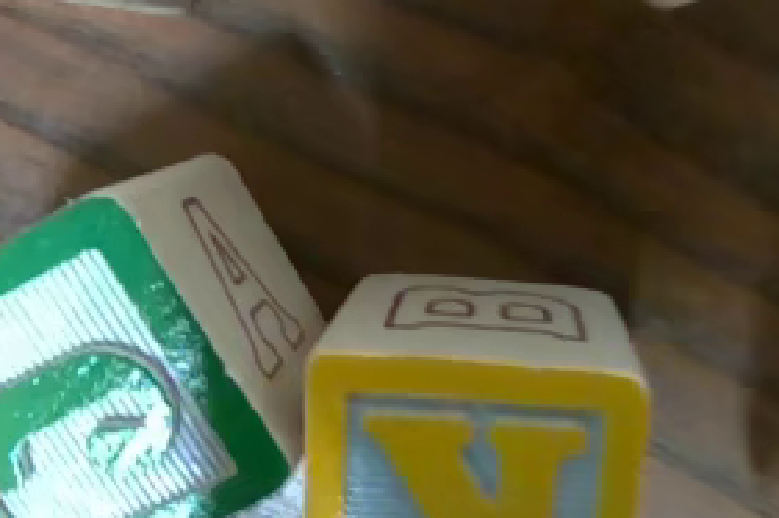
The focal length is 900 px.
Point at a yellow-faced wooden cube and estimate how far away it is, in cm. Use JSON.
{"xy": [475, 380], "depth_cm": 7.8}
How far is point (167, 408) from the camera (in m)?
0.079
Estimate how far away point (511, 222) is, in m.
0.104
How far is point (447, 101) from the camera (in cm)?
10.0
